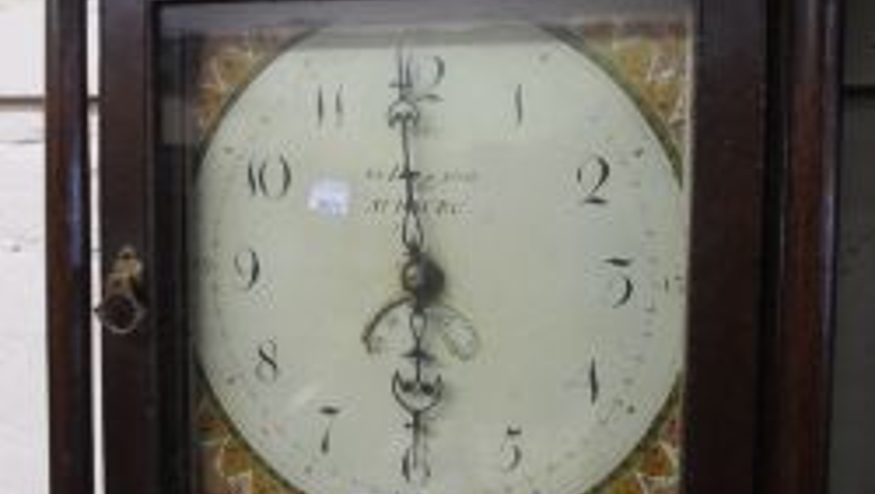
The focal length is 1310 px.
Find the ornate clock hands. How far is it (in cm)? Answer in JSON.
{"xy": [414, 278], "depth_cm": 74.2}
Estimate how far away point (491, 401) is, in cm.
73.7
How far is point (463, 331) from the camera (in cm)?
73.9
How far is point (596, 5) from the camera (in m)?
0.70
